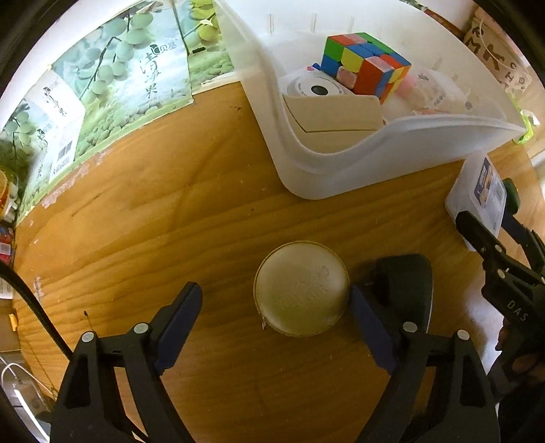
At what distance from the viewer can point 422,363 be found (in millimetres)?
46

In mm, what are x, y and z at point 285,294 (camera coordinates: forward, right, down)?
(104, 6, 34)

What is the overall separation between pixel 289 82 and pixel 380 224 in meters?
0.121

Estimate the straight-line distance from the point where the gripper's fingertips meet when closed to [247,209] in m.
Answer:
0.049

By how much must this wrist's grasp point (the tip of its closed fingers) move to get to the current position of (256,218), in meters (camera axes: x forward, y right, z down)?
(0.000, -0.010, -0.041)

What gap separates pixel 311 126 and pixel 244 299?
10.5cm

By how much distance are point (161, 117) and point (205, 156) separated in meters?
0.071

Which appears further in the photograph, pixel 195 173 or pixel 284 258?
pixel 195 173

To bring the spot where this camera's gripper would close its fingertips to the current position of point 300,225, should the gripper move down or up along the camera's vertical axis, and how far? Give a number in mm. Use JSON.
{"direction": "up", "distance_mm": 36}

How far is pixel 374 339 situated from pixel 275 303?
5.3 centimetres

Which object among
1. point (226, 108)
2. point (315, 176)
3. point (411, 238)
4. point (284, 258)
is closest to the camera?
point (315, 176)

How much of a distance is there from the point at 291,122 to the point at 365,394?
18.6 centimetres

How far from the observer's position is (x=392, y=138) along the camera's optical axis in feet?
0.188

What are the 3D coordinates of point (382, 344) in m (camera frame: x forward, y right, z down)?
(0.067, 0.045, 0.047)

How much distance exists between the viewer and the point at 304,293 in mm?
104

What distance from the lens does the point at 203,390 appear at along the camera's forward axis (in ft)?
0.345

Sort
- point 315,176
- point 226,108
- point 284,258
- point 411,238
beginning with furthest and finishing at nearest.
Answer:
1. point 226,108
2. point 411,238
3. point 284,258
4. point 315,176

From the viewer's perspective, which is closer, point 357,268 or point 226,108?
point 357,268

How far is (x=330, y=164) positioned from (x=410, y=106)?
0.570 ft

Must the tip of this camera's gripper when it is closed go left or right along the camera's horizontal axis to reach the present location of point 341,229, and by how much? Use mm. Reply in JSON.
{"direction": "right", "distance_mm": 45}

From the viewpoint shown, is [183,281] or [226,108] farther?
[226,108]

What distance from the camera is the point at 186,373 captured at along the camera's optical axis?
107mm

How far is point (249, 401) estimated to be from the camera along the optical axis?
10.4 cm

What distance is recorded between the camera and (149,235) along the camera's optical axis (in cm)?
12.7

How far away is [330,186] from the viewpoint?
107 millimetres

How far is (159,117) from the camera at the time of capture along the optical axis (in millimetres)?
149

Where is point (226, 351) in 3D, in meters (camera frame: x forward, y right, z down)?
(0.112, -0.029, 0.077)
